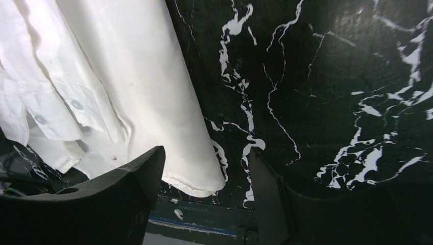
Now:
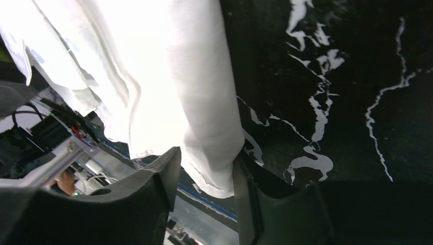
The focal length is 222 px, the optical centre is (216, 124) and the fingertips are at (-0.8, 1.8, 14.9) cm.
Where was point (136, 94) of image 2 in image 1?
[131, 131]
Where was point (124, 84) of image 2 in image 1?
[123, 125]
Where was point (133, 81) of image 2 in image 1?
[129, 123]
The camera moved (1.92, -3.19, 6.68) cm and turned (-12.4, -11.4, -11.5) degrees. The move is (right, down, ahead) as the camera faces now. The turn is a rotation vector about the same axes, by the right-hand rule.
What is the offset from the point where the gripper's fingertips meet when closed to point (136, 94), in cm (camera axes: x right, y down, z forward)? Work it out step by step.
Match in image 1: (131, 131)
Lens distortion: small
Corrected for the turn = (131, 131) rotated by (12.4, 11.4, 11.5) degrees = (182, 71)
Disparity in x = 182 - 136 = 46 px
Pixels from centre = 182 - 216 = -34 px
Depth = (focal length · move right - pixels from centre · move ahead) / disparity = (222 · 1.92 - (-34) · 6.68) / 46 = (426.24 - (-227.12)) / 46 = 653.36 / 46 = 14.2 cm
Right of the camera = (x - centre x) · depth / focal length = (136 - 216) · 14.2 / 222 = -5.1 cm
Down from the camera = (y - centre y) · depth / focal length = (94 - 124) · 14.2 / 222 = -1.9 cm
From the fingertips = (right, down, depth) - fingertips = (-5.1, -1.9, 14.2) - (-0.8, 1.8, 14.9) = (-4.3, -3.7, -0.7) cm
Between the fingers? no
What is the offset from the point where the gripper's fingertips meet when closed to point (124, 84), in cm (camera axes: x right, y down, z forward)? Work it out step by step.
Match in image 1: (123, 125)
Lens distortion: small
Corrected for the turn = (123, 125) rotated by (12.4, 11.4, 11.5) degrees = (176, 64)
Disparity in x = 176 - 124 = 52 px
Pixels from centre = 176 - 216 = -40 px
Depth = (focal length · move right - pixels from centre · move ahead) / disparity = (222 · 1.92 - (-40) · 6.68) / 52 = (426.24 - (-267.2)) / 52 = 693.44 / 52 = 13.3 cm
Right of the camera = (x - centre x) · depth / focal length = (124 - 216) · 13.3 / 222 = -5.5 cm
Down from the camera = (y - centre y) · depth / focal length = (84 - 124) · 13.3 / 222 = -2.4 cm
From the fingertips = (right, down, depth) - fingertips = (-5.5, -2.4, 13.3) - (-0.8, 1.8, 14.9) = (-4.7, -4.2, -1.6) cm
Between the fingers? no
